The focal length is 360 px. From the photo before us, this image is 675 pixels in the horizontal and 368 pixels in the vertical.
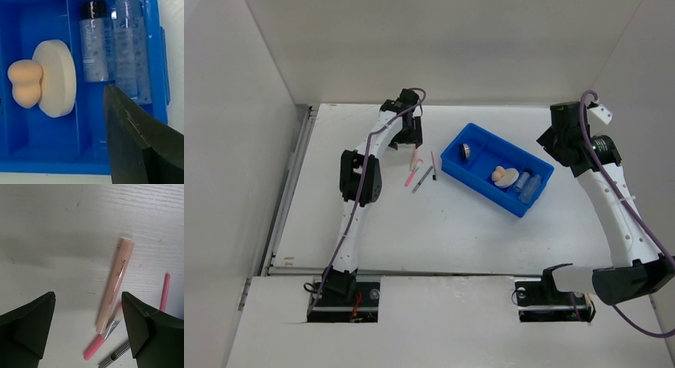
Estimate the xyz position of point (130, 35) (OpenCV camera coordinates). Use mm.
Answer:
(40, -60, 373)

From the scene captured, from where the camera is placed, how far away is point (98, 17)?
0.379 metres

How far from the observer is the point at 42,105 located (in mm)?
410

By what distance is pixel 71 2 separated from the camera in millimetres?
371

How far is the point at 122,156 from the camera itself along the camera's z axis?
103mm

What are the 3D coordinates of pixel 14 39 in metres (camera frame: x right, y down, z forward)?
(-0.094, -0.063, 0.422)

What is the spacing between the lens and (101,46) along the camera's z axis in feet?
1.250

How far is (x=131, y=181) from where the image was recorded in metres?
0.091

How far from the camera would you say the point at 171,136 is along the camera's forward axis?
9.4cm

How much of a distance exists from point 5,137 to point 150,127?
0.325 meters

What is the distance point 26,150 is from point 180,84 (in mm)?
191

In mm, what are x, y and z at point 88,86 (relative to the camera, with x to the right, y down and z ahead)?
(-5, -7, 417)

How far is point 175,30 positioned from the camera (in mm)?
401

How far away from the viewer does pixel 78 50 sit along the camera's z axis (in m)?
0.382

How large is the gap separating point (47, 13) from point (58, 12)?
1.5 centimetres

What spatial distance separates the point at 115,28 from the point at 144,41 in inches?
1.32

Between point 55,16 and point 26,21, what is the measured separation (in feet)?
0.125
